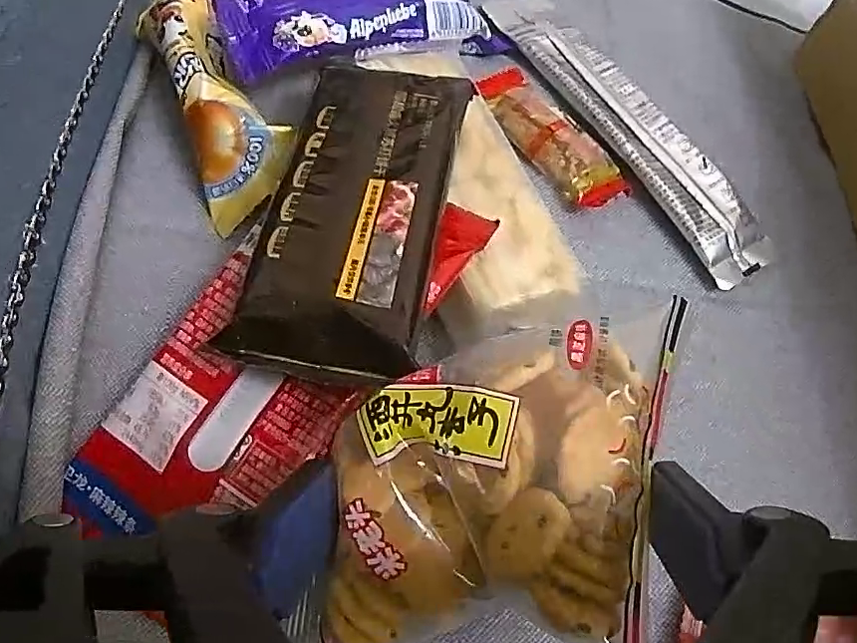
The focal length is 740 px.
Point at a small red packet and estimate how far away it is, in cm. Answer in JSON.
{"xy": [557, 135], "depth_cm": 27.3}
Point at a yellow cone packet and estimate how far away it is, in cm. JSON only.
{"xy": [217, 129], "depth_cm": 22.0}
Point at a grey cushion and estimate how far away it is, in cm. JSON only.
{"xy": [775, 369], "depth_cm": 25.7}
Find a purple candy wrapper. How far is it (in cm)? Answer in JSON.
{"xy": [347, 29], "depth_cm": 24.8}
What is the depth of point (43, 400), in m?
0.173
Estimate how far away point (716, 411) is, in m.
0.241
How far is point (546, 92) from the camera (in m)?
0.303
